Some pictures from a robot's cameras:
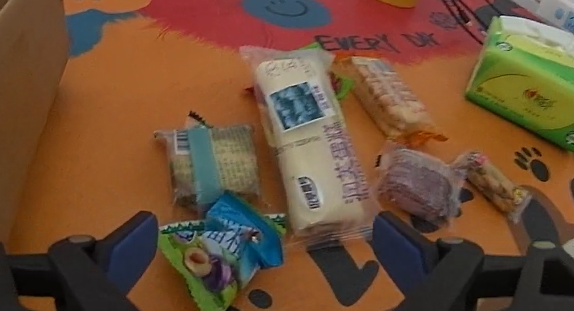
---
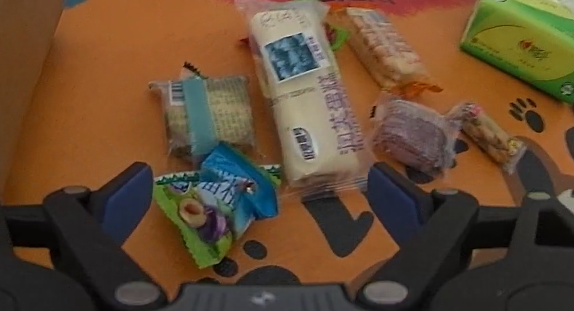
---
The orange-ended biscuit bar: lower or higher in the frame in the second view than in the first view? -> Higher.
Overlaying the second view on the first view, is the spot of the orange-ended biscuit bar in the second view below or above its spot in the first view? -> Above.
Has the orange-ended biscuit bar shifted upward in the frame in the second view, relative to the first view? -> Yes.
